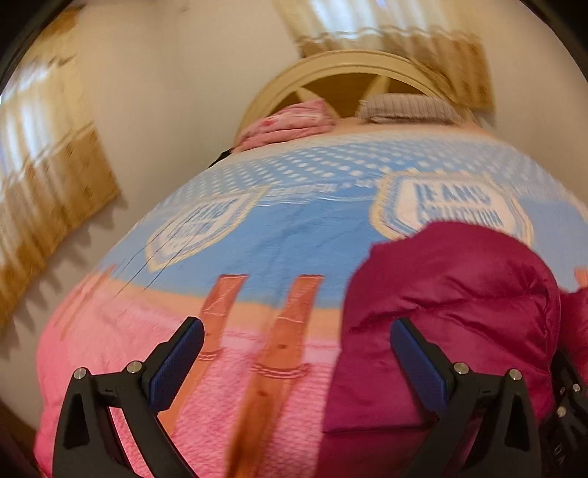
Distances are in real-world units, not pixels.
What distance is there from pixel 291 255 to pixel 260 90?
5.412ft

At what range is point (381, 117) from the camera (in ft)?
3.400

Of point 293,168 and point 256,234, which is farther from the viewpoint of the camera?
point 293,168

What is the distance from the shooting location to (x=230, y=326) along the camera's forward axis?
0.250 metres

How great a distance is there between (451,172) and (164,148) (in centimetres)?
201.6

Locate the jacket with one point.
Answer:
(459, 313)

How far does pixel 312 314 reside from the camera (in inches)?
9.35

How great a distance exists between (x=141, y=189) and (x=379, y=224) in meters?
1.772

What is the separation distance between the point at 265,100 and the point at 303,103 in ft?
1.088

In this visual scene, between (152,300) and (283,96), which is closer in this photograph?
(152,300)

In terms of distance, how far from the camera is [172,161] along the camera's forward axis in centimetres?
166.8

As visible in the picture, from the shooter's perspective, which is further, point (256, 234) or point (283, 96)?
point (283, 96)

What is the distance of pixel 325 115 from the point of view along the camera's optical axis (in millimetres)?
1214

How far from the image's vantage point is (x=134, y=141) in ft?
4.131

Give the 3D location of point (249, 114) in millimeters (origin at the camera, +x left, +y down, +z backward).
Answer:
(371, -1088, -1527)

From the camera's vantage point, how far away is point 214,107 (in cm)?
158.1

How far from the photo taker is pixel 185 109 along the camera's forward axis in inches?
64.78

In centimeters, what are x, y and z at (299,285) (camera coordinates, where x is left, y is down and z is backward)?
(-0.4, 4.1, -27.6)
